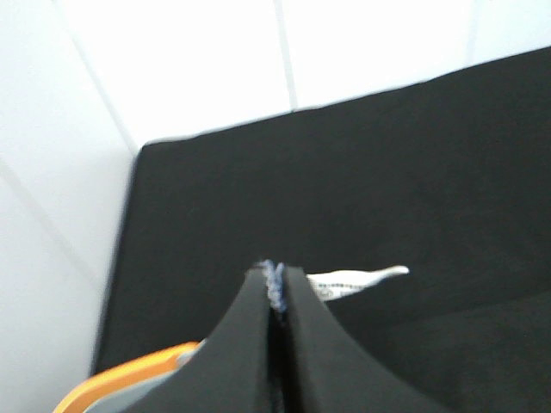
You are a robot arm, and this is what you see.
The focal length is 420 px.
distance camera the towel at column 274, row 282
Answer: 0.106 metres
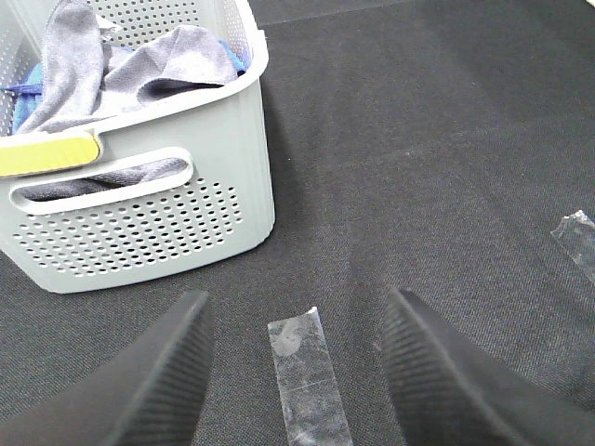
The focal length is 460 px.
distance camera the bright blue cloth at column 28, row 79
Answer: 0.490 metres
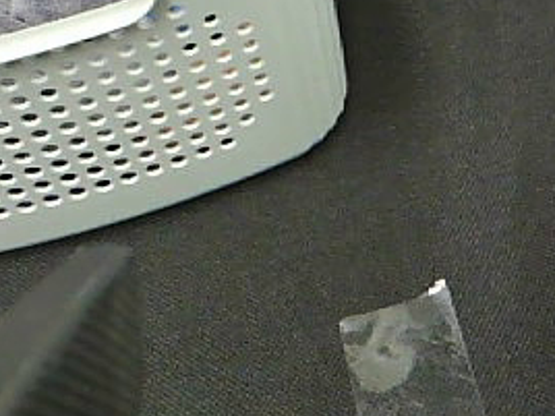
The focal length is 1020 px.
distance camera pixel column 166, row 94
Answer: 0.377 metres
